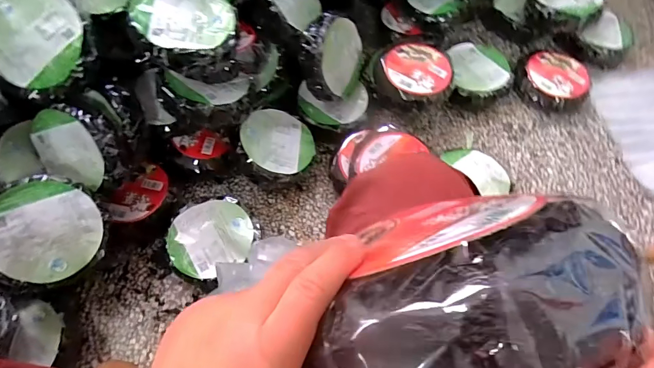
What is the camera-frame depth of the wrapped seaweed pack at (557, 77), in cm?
98.6
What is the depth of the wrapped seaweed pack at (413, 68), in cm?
88.7
